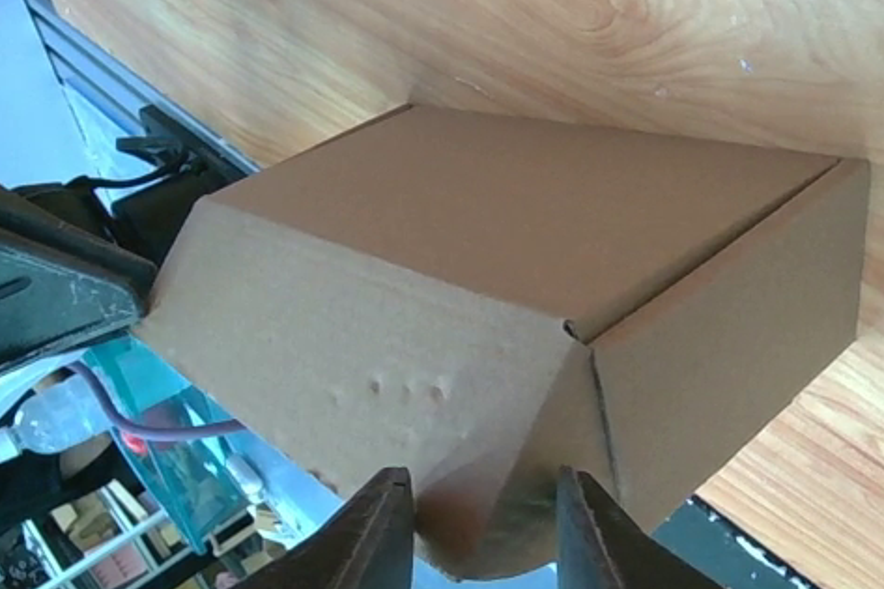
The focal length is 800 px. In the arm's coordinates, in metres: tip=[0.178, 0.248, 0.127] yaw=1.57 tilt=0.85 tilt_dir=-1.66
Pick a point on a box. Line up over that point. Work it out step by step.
Box: pixel (488, 300)
Going straight down, the gripper lands at: (451, 481)
Error right in the image ≈ -0.016 m (measured in the arm's xy plane; from this camera angle, the point appears right of the landing spot)
Error up in the image ≈ 0.021 m
Image right, in the arm's axes = (cos(yaw), sin(yaw)) = (cos(1.57), sin(1.57)) = (0.001, 1.000)
Image up, in the arm's axes = (-sin(yaw), cos(yaw)) = (-1.000, 0.001)
Move = error right × image right + error up × image up = -0.016 × (0.001, 1.000) + 0.021 × (-1.000, 0.001) = (-0.021, -0.016) m
Target = tip + move = (0.178, 0.248) + (-0.021, -0.016) = (0.157, 0.232) m
Length of the move = √((-0.021)² + (-0.016)²) = 0.026 m
Already lined up (within 0.02 m)? 0.026 ≥ 0.02, so no
